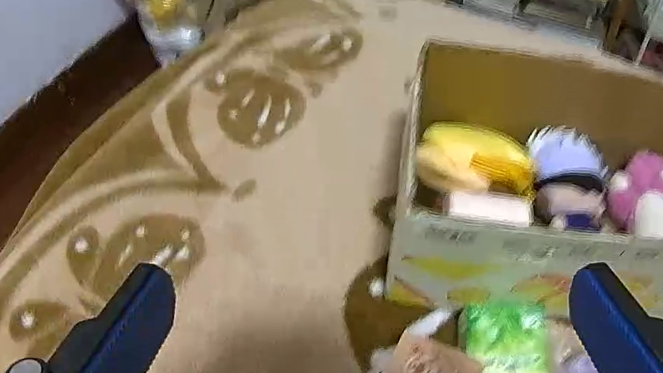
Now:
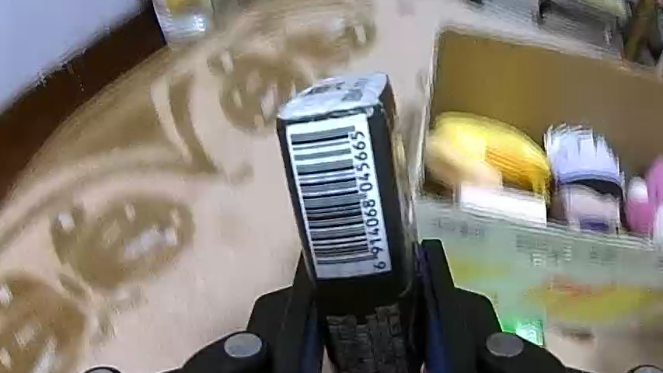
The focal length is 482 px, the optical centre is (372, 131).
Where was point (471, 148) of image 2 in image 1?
[458, 158]
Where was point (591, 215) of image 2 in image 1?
[574, 209]
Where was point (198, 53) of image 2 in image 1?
[192, 72]
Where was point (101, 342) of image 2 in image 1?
hidden
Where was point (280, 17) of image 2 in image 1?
[268, 31]
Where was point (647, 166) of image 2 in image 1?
[627, 160]
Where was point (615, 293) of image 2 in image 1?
hidden
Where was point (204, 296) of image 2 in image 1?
[219, 307]
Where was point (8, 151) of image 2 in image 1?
[6, 173]
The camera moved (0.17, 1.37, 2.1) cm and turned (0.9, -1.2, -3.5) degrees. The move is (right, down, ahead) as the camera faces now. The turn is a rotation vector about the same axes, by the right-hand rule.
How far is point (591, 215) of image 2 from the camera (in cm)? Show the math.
In image 1: (574, 209)
Lens distortion: too large to triangulate
Estimated depth ~ 29.3 cm
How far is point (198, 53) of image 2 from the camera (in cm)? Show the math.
In image 1: (192, 72)
Lens distortion: too large to triangulate
Estimated depth ~ 46.4 cm
